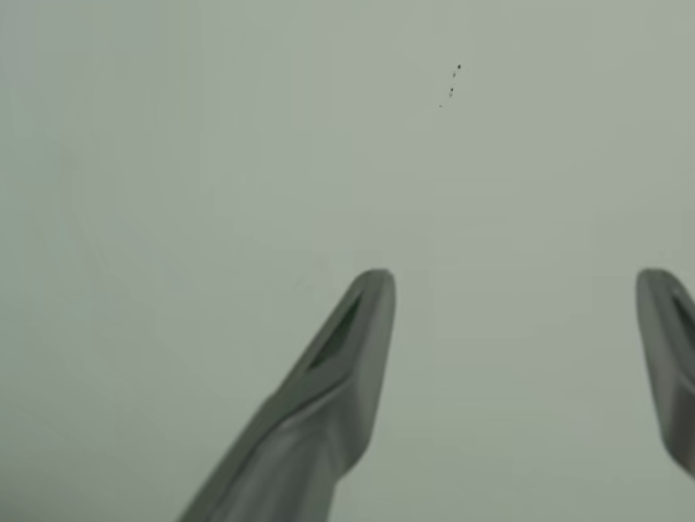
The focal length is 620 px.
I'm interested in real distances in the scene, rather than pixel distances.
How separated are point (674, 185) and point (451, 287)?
24.0 cm

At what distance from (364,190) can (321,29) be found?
190 millimetres

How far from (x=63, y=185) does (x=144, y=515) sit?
0.405 m

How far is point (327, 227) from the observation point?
0.676 metres

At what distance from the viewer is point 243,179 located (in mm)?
726

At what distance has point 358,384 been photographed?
0.090 metres

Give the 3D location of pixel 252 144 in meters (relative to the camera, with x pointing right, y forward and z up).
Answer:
(-0.101, 0.724, 0.131)

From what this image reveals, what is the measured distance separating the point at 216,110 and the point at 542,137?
378mm

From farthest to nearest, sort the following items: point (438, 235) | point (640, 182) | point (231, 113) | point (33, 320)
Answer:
point (33, 320) > point (231, 113) > point (438, 235) > point (640, 182)

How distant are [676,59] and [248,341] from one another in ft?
1.748

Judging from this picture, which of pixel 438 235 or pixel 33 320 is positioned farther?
pixel 33 320

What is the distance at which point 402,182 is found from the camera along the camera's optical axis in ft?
2.098

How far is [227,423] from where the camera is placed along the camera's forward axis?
717 millimetres

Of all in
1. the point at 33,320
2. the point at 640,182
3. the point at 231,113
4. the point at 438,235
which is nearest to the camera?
the point at 640,182

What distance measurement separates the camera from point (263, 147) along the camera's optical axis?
0.717 meters

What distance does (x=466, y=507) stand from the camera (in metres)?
0.589

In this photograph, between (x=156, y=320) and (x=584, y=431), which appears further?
(x=156, y=320)

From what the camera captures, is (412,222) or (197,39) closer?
(412,222)

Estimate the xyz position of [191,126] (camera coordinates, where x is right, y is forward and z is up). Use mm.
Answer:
(-173, 762, 155)

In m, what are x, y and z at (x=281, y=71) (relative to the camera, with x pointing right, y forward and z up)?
(-0.070, 0.713, 0.211)

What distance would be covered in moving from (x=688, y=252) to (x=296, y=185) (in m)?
0.416

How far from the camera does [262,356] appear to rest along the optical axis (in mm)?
703

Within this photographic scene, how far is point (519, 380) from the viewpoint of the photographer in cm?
57.1
